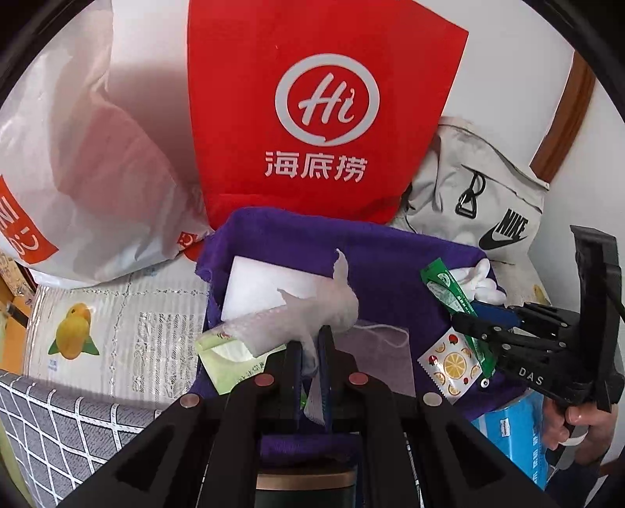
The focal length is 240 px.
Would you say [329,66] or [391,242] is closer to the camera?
[329,66]

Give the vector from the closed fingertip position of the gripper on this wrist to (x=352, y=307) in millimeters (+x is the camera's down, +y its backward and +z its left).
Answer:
(-12, -15, -28)

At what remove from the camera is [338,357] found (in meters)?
0.094

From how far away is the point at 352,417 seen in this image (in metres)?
0.067

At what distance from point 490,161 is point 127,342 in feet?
1.519

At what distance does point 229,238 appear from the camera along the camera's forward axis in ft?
0.713

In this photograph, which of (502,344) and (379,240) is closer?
(502,344)

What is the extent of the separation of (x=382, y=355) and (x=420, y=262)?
13.8 centimetres

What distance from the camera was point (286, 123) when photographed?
0.169m

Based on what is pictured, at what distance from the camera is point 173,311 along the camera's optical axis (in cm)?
20.0

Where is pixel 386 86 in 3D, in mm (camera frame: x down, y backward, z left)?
(-151, -145, -63)

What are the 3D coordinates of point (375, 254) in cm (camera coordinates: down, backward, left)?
(-2.0, -26.9, -7.8)

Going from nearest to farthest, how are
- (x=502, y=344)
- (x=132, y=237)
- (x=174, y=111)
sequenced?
(x=502, y=344), (x=132, y=237), (x=174, y=111)

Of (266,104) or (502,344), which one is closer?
(502,344)

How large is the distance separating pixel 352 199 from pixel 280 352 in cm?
19.5

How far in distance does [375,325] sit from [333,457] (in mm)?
127

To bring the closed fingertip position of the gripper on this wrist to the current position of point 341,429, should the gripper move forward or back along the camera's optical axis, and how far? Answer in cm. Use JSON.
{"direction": "back", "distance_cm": 6.3}

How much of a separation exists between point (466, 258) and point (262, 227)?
0.871ft

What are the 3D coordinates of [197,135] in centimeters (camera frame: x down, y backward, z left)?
(-11.7, -16.6, 9.5)

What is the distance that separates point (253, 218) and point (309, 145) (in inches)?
3.63

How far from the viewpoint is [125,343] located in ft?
0.556

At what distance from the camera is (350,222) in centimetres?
25.3

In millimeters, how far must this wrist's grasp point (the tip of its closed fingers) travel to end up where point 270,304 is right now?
47

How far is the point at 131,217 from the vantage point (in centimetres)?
15.9

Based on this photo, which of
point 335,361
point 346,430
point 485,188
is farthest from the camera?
point 485,188

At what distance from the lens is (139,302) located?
0.195 metres

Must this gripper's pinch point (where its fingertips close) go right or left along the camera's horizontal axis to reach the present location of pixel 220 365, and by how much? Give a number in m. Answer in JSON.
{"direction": "left", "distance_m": 0.055}
